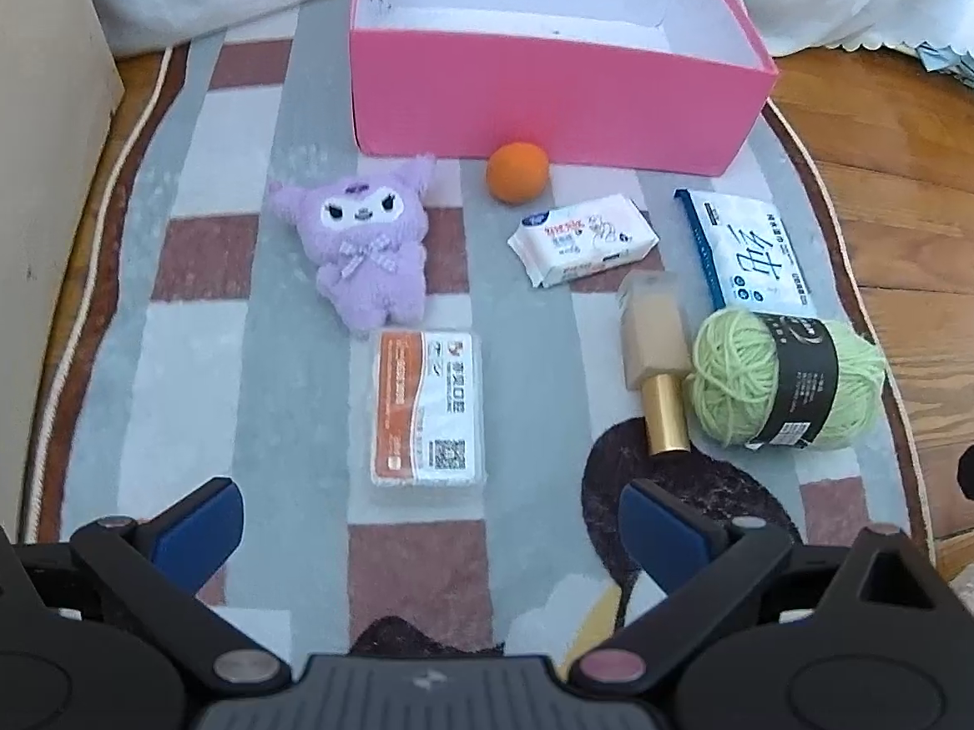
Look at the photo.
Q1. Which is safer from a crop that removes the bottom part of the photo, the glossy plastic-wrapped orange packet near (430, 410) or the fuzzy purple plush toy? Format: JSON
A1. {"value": "the fuzzy purple plush toy"}

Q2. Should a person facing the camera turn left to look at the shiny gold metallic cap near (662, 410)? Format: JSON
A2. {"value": "yes"}

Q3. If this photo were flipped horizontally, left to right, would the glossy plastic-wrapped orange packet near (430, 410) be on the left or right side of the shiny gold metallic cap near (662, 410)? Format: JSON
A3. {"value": "right"}

